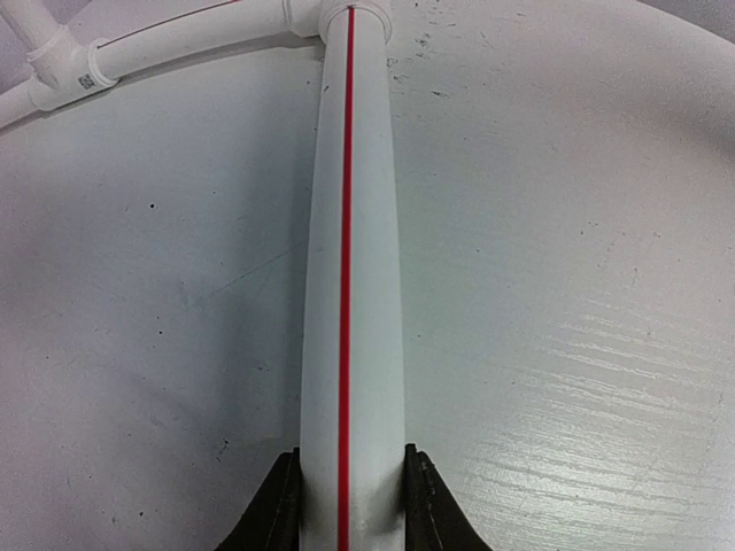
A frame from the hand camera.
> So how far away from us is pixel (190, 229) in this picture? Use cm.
13.8cm
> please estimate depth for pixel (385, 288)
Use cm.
9.6cm
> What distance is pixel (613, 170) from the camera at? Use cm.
12.6cm
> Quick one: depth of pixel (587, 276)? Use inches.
4.4in
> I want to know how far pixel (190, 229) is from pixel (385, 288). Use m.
0.084m
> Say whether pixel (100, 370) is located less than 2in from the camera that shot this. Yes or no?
No
